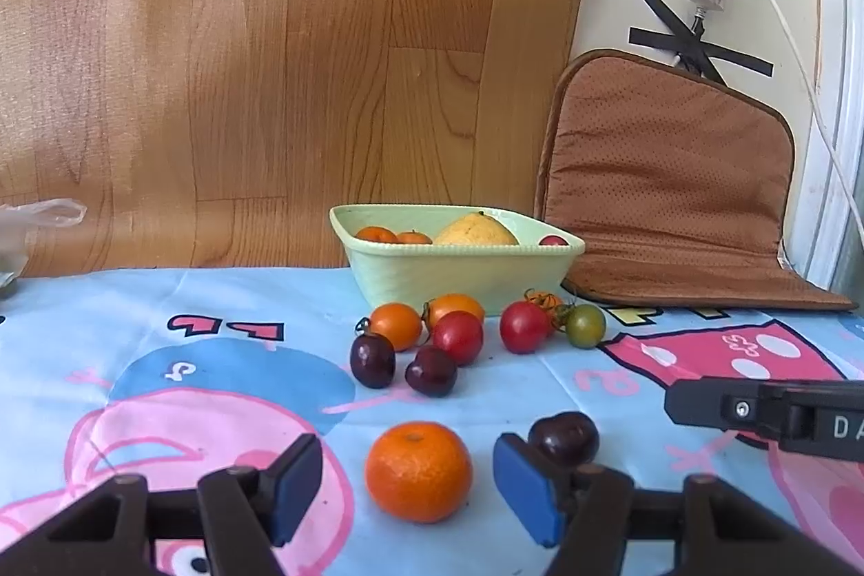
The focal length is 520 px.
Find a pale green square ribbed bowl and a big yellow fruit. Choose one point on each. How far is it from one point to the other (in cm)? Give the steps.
Pale green square ribbed bowl: pixel (393, 273), depth: about 31.7 cm
Big yellow fruit: pixel (477, 229), depth: about 33.8 cm
Difference in the image plane: about 6.3 cm
Depth difference = 33.8 - 31.7 = 2.1 cm
Straight-line distance = sqrt(difference in the image plane^2 + depth difference^2) = sqrt(6.3^2 + 2.1^2) = 6.6 cm
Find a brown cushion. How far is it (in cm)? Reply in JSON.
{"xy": [668, 170], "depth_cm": 48.5}
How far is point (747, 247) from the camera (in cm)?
53.9
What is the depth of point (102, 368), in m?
0.249
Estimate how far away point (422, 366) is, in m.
0.246
